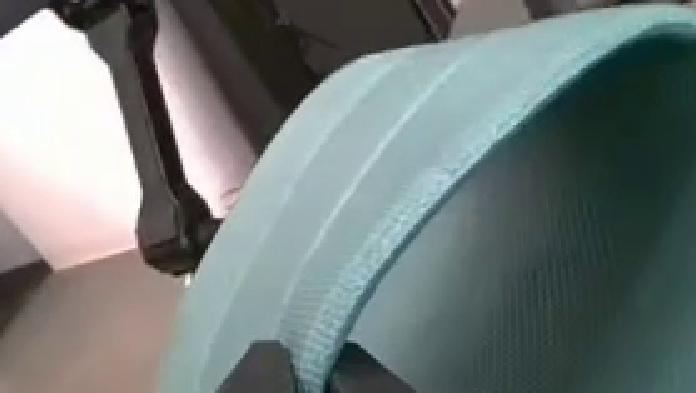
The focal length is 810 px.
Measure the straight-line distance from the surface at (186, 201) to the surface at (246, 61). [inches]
Just about 9.1 inches.
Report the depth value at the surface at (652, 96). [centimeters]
That's 14.2 centimeters.
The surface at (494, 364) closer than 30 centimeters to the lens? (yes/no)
Yes
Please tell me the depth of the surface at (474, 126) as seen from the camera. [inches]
The surface at (474, 126) sits about 4.0 inches away.
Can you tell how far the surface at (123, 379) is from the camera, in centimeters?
It's 279.6 centimeters away.
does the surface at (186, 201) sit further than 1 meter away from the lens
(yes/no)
No
